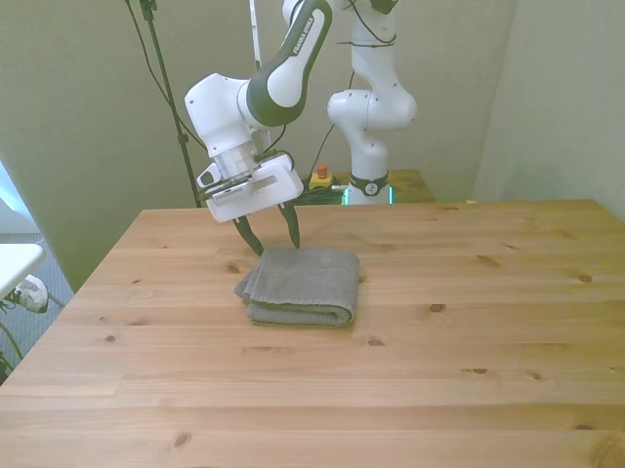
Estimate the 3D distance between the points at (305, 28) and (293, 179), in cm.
25.7
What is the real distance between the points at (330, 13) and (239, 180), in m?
0.34
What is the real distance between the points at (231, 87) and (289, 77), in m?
0.13
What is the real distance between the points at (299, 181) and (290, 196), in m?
0.03
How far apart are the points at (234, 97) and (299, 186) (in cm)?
19.8
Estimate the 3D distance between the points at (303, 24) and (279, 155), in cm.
22.3
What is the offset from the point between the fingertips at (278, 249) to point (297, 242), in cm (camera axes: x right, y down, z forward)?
3.9, -1.5, -2.6
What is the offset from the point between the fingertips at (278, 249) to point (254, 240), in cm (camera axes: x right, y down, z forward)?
-5.0, -1.8, 0.0
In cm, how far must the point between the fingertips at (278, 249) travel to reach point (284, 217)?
8.1
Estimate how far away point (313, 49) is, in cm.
66.6
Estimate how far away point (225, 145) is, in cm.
68.0
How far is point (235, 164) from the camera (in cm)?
69.0
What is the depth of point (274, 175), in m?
0.70
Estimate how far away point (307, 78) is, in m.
0.66
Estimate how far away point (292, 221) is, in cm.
75.1
